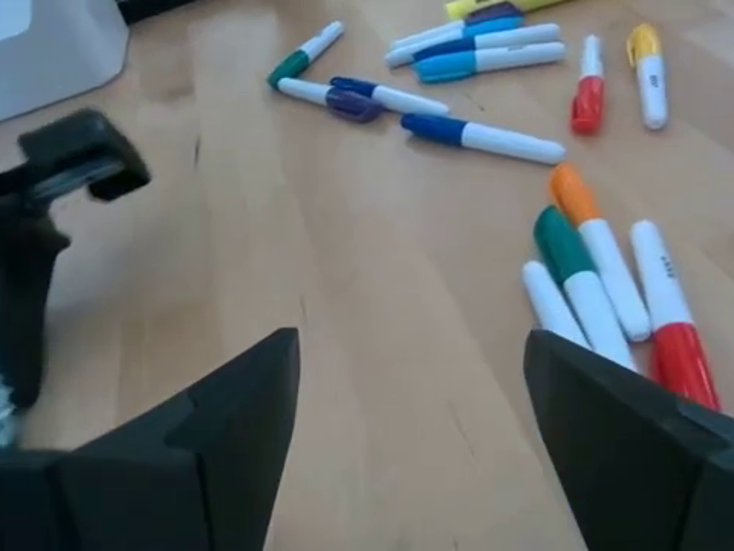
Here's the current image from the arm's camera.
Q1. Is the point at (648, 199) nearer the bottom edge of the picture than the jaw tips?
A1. No

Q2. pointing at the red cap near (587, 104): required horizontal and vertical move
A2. 0.098 m right; 0.048 m up

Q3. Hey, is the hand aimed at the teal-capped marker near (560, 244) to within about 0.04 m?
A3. No

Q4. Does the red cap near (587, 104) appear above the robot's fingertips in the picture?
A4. Yes

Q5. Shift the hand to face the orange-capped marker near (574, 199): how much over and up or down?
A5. 0.074 m right; 0.012 m up

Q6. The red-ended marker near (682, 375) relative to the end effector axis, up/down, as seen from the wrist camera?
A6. 0.026 m down

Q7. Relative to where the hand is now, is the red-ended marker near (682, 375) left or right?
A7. Right

